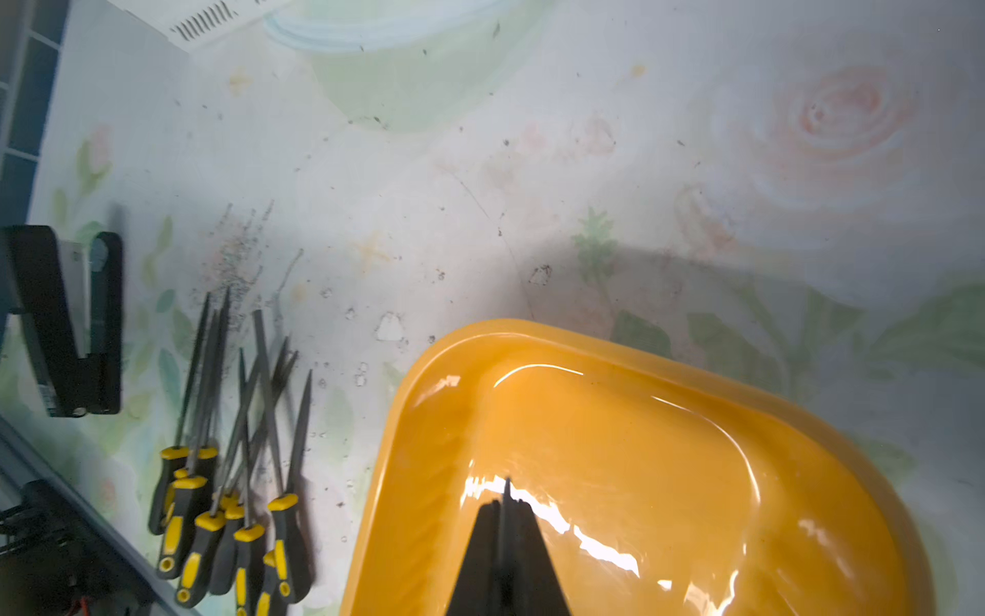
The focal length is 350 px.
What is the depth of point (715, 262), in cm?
16.1
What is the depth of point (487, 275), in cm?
19.9
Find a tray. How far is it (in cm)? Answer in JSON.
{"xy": [703, 499], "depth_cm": 15.5}
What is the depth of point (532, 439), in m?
0.182
